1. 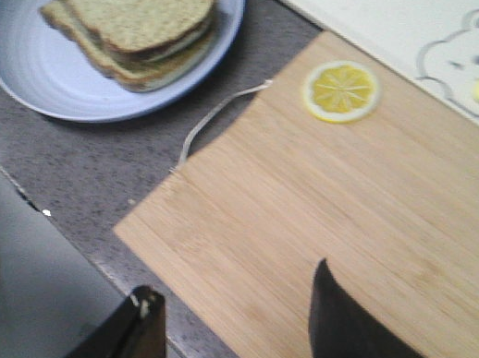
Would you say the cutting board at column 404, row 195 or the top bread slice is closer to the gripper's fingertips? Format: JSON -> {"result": "cutting board"}
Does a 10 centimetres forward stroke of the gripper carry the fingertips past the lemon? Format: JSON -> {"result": false}
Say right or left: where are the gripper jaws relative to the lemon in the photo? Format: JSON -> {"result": "left"}
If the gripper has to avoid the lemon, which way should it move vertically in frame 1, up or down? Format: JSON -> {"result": "down"}
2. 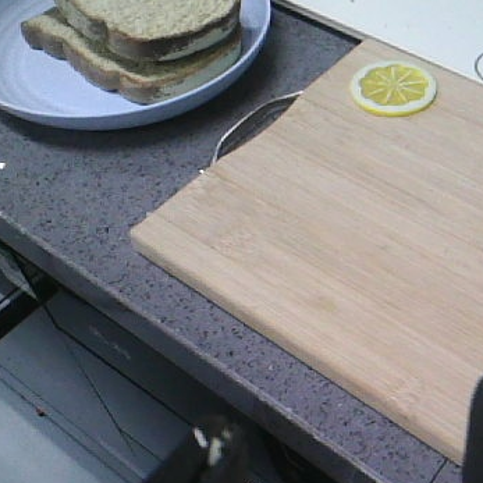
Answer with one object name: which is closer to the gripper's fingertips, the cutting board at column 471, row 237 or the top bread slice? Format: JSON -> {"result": "cutting board"}
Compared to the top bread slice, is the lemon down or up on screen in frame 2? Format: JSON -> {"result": "down"}
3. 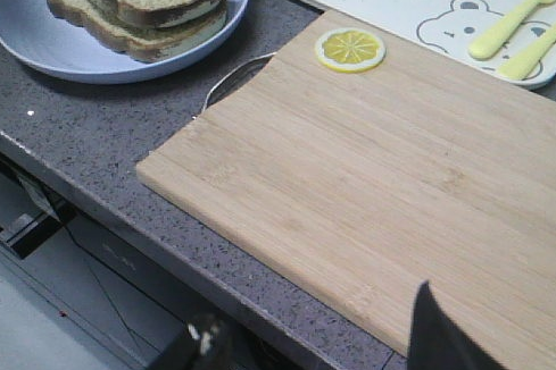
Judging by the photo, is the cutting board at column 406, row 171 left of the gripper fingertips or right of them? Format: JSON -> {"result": "right"}
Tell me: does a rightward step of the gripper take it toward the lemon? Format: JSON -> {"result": true}
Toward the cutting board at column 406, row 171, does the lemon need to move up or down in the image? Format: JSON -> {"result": "down"}
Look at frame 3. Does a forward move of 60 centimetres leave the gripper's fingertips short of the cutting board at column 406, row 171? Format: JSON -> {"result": false}
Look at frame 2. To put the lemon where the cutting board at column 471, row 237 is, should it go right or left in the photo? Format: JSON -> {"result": "right"}
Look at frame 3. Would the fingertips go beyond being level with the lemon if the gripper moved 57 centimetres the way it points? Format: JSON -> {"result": true}
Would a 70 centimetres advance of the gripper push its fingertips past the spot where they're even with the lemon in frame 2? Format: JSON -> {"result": true}
